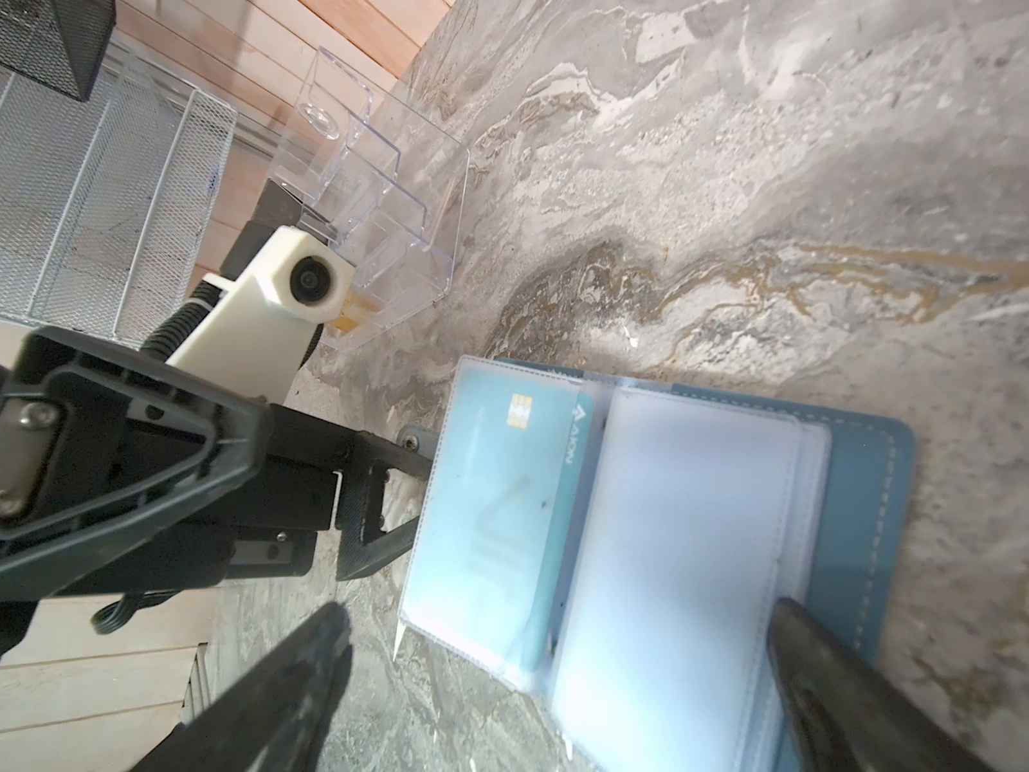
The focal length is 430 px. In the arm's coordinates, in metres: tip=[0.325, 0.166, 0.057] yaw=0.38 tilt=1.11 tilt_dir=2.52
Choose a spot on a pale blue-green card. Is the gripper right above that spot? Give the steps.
Pale blue-green card: pixel (497, 509)
Where the gripper would land: (640, 612)
Gap right in the image ≈ -0.052 m
Gap up in the image ≈ 0.028 m
Image right, in the arm's axes = (cos(yaw), sin(yaw)) = (cos(0.38), sin(0.38)) = (0.929, 0.371)
Image up, in the arm's axes = (-sin(yaw), cos(yaw)) = (-0.371, 0.929)
Move = gap right · image right + gap up · image up = -0.052 · (0.929, 0.371) + 0.028 · (-0.371, 0.929) = (-0.059, 0.007) m
Goal = tip + move = (0.325, 0.166) + (-0.059, 0.007) = (0.266, 0.173) m
Length of the move = √((-0.059)² + 0.007²) = 0.059 m
Lined up (within 0.02 m)? 0.059 ≥ 0.02, so no
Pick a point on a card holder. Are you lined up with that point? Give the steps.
Card holder: pixel (857, 481)
Where the gripper would land: (640, 612)
Gap right in the image ≈ 0.054 m
Gap up in the image ≈ 0.026 m
Image right, in the arm's axes = (cos(yaw), sin(yaw)) = (cos(0.38), sin(0.38)) = (0.929, 0.371)
Image up, in the arm's axes = (-sin(yaw), cos(yaw)) = (-0.371, 0.929)
Move = gap right · image right + gap up · image up = 0.054 · (0.929, 0.371) + 0.026 · (-0.371, 0.929) = (0.041, 0.044) m
Goal = tip + move = (0.325, 0.166) + (0.041, 0.044) = (0.366, 0.210) m
Length of the move = √(0.041² + 0.044²) = 0.060 m
Lined up (within 0.02 m)? 0.060 ≥ 0.02, so no
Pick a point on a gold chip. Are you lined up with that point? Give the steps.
Gold chip: pixel (521, 409)
Where the gripper would land: (640, 612)
Gap right in the image ≈ -0.039 m
Gap up in the image ≈ 0.061 m
Image right, in the arm's axes = (cos(yaw), sin(yaw)) = (cos(0.38), sin(0.38)) = (0.929, 0.371)
Image up, in the arm's axes = (-sin(yaw), cos(yaw)) = (-0.371, 0.929)
Move = gap right · image right + gap up · image up = -0.039 · (0.929, 0.371) + 0.061 · (-0.371, 0.929) = (-0.059, 0.042) m
Goal = tip + move = (0.325, 0.166) + (-0.059, 0.042) = (0.266, 0.208) m
Length of the move = √((-0.059)² + 0.042²) = 0.072 m
Lined up (within 0.02 m)? 0.072 ≥ 0.02, so no
